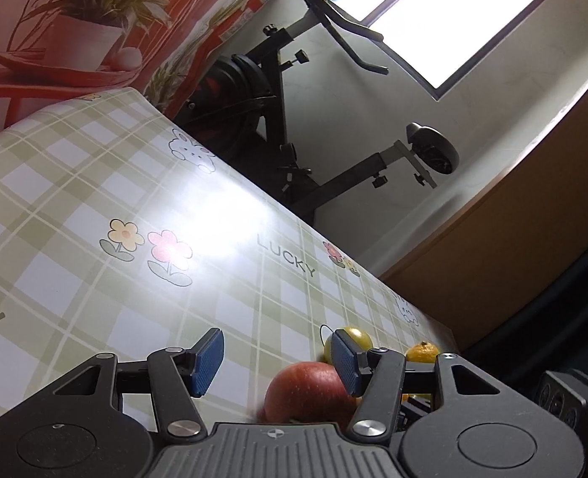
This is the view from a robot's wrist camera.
Which one is farther, camera-wise: point <181, 198> or point <213, 132>?
point <213, 132>
From where this photo was taken, how far away is the apple at <308, 392> in metres? Round it. Leave out the unit.
0.15
Can you tell how far point <459, 170> is from the camera in metres? Round it. Leave out the unit.
1.14
How far off is point <412, 102> from whoever took this picture in metres? Round it. Leave out the unit.
1.16
Give the 3D distance separating point <83, 457> and the apple at <308, 392>. Report lengths in metres. Round it. Leave out the unit.
0.13
Given point <83, 457> and point <450, 84>, return the one closer to the camera.
point <83, 457>
